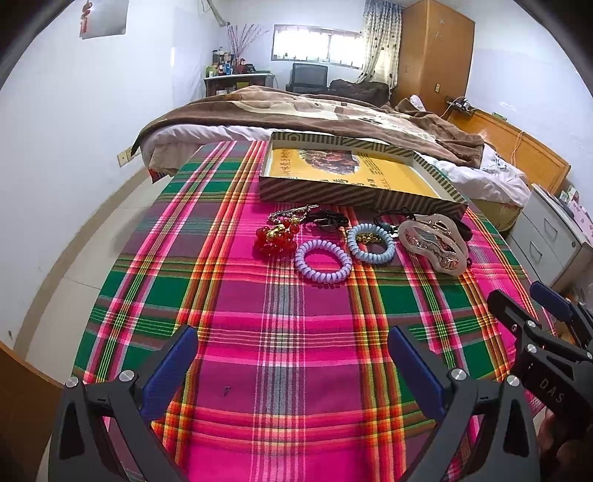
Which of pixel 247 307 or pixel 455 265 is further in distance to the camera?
pixel 455 265

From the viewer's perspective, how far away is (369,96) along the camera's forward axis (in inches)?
76.55

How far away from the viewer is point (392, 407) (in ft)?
0.408

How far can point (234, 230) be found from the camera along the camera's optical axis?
0.243 meters

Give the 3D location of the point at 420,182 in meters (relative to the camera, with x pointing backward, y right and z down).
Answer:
(-0.386, 0.254, -0.154)

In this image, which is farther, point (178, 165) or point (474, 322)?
point (178, 165)

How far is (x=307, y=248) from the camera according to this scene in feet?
0.731

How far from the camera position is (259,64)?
202.8 cm

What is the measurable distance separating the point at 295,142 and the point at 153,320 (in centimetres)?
42.1

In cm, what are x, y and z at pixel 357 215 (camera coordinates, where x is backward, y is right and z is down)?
(-28.2, 8.2, -5.6)

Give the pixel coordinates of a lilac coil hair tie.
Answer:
(322,261)

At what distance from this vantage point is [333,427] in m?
0.116

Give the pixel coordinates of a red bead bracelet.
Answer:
(277,240)

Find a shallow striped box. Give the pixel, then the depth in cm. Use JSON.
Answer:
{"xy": [319, 192], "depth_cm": 27.5}

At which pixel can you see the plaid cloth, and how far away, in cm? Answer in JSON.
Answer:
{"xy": [296, 370], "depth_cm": 14.4}

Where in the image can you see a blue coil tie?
(370,243)

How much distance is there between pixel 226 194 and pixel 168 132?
0.619m

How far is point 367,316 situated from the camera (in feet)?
0.589

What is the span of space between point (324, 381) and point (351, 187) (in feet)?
0.723

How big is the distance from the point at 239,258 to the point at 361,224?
0.447 feet

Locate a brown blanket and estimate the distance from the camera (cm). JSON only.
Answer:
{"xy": [315, 111], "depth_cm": 100.9}

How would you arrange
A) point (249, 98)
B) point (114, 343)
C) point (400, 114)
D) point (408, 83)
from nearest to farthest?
point (114, 343) → point (249, 98) → point (400, 114) → point (408, 83)

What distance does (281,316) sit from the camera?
17.4 centimetres
